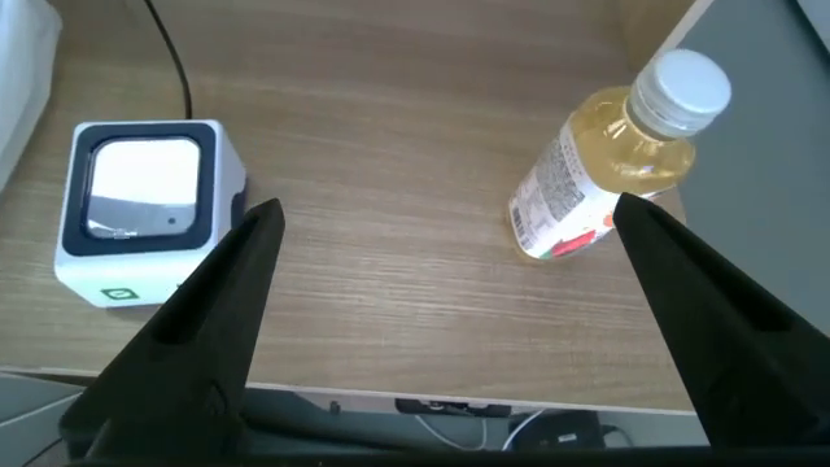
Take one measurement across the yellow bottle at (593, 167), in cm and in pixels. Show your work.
True size ~ 16.9 cm
Endpoints: (512, 226), (724, 75)
Apparent size = sqrt((724 - 512)**2 + (226 - 75)**2) = 260 px
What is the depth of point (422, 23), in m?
0.466
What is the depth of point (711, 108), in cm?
19.3
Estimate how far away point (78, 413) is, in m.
0.060
